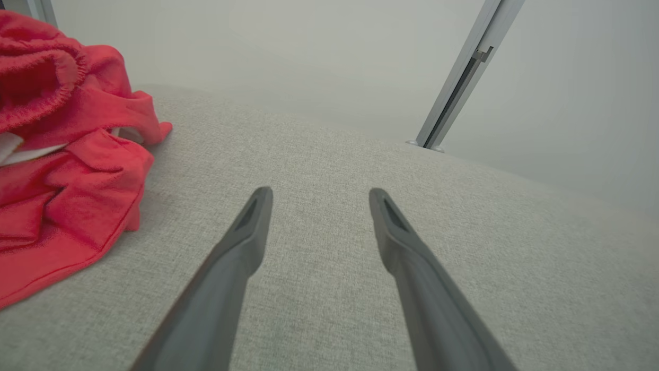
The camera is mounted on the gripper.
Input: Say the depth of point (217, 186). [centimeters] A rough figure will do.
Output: 23 cm
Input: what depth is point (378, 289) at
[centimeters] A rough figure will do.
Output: 19 cm
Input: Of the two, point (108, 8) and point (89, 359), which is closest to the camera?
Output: point (89, 359)
